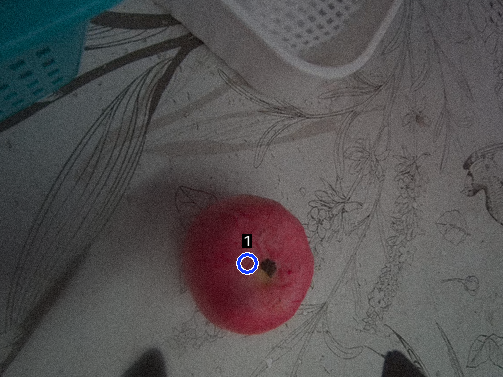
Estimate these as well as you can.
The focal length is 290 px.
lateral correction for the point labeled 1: left
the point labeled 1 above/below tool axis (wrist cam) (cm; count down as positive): -0.4
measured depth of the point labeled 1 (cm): 13.5
